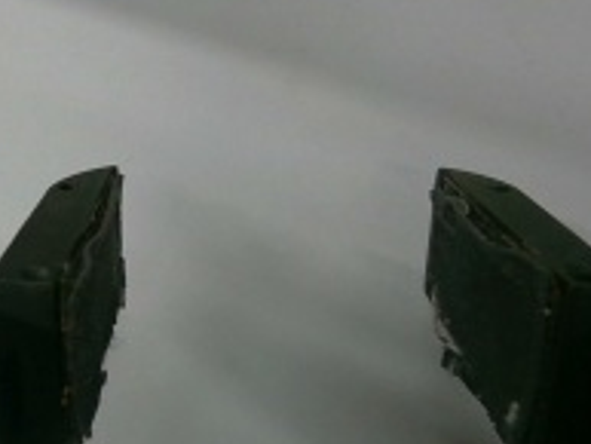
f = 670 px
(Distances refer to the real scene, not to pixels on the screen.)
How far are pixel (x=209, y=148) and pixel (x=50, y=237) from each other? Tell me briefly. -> The estimated distance from pixel (x=50, y=237) to pixel (x=209, y=148) is 0.062m.
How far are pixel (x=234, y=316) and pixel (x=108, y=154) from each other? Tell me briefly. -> The estimated distance from pixel (x=108, y=154) to pixel (x=234, y=316) is 0.044m.
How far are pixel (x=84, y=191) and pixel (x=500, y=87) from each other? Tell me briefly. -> The estimated distance from pixel (x=500, y=87) to pixel (x=84, y=191) is 0.085m.
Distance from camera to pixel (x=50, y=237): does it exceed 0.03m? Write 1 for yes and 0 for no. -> 1
